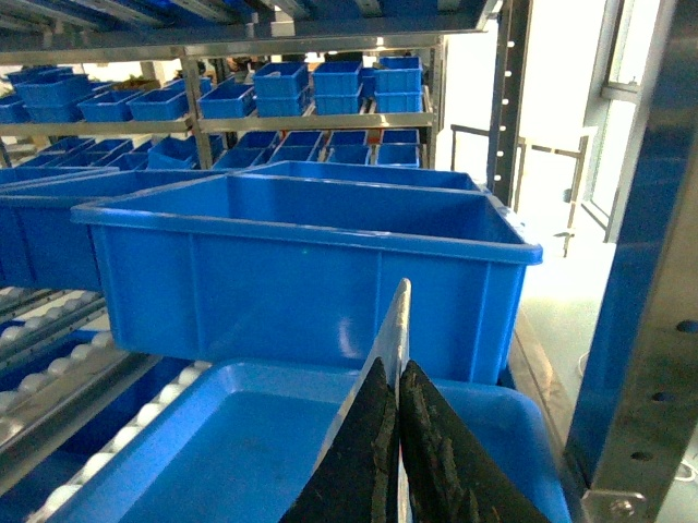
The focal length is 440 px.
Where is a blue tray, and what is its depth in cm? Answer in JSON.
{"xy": [269, 242], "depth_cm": 42.6}
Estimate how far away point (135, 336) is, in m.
0.491
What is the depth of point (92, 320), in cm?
79.7
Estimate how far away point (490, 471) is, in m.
0.066
